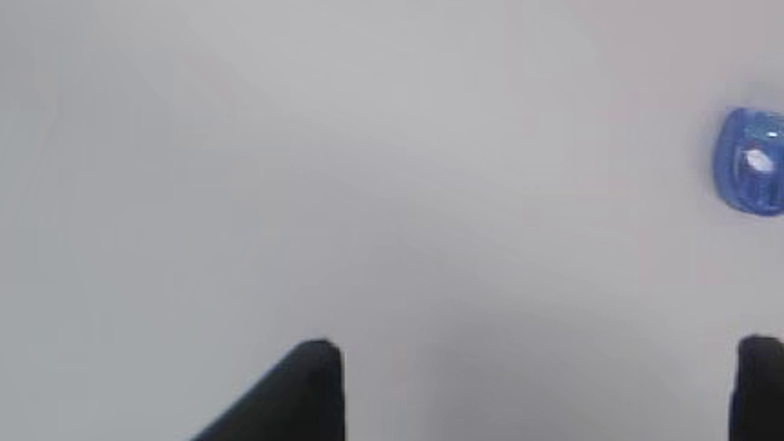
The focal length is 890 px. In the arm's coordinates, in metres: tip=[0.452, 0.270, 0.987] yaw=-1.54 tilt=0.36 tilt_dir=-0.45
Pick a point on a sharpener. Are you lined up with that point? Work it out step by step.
Sharpener: pixel (768, 164)
Where the gripper would land: (433, 221)
Error right in the picture ≈ 0.128 m
Error up in the picture ≈ 0.022 m
Picture right, in the arm's axes = (cos(yaw), sin(yaw)) = (cos(-1.54), sin(-1.54)) = (0.031, -1.000)
Picture up, in the arm's axes = (-sin(yaw), cos(yaw)) = (1.000, 0.031)
Move = error right × picture right + error up × picture up = 0.128 × (0.031, -1.000) + 0.022 × (1.000, 0.031) = (0.026, -0.127) m
Goal = tip + move = (0.452, 0.270) + (0.026, -0.127) = (0.478, 0.143) m
Length of the move = √(0.026² + (-0.127)²) = 0.130 m
Lined up (within 0.02 m)? 0.130 ≥ 0.02, so no
